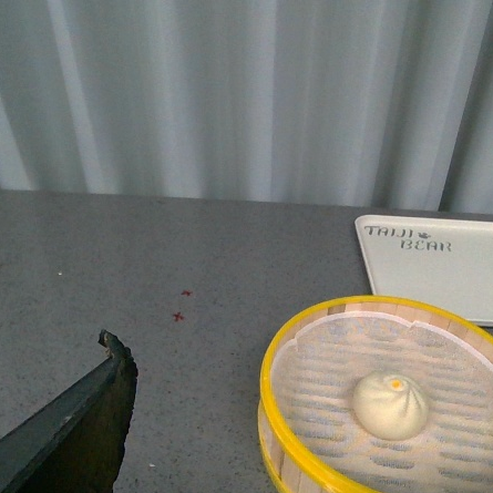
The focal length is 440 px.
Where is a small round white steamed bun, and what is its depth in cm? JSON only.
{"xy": [391, 407], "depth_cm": 33.6}
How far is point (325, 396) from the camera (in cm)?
38.0
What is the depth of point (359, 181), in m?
0.754
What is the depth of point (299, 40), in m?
0.658
